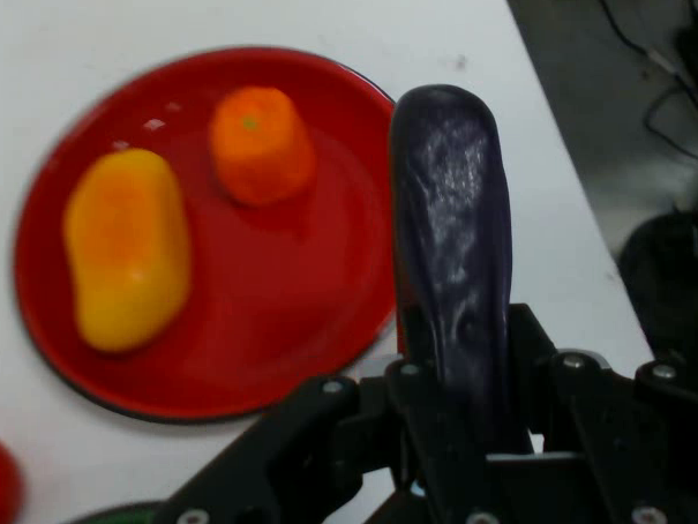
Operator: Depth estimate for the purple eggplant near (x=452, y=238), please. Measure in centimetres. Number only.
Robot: 17.8
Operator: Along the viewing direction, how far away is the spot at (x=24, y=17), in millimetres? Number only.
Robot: 557
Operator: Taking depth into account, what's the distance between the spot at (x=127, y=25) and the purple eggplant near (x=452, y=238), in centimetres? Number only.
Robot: 45.0
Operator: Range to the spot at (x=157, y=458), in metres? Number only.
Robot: 0.380
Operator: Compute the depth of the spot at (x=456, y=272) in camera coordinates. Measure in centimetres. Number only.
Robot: 17.6
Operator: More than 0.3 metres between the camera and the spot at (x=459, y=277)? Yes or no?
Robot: No
